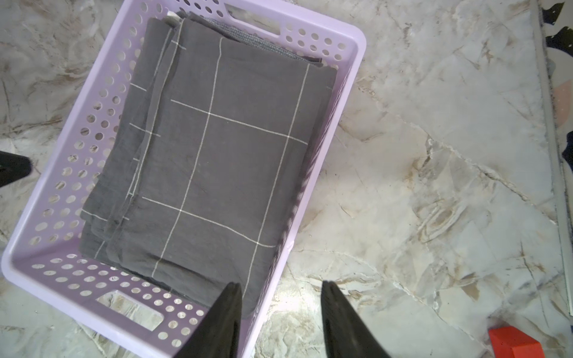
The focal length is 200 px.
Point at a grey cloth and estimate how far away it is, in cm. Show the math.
Pixel: (192, 208)
Edge pixels: (162, 283), (246, 44)
Apparent span = sqrt((246 - 162)^2 + (283 - 44)^2) = 253 px
True span: about 24.1 cm
Depth = focal length * true span / apparent span = 200 * 24.1 / 253 = 19.1 cm
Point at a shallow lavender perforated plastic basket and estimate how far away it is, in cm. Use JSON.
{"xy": [44, 265], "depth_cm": 19.5}
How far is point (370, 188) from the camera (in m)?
0.259
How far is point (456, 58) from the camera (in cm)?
26.6
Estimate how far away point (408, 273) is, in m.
0.248
